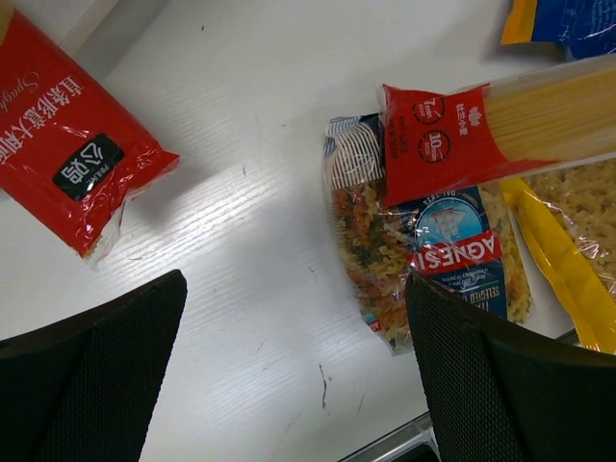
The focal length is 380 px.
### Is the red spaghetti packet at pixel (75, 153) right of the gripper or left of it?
Left

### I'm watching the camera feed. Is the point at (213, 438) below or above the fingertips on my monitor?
Below

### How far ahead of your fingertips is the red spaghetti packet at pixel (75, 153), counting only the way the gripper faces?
88 mm

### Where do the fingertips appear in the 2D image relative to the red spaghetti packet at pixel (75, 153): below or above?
Below

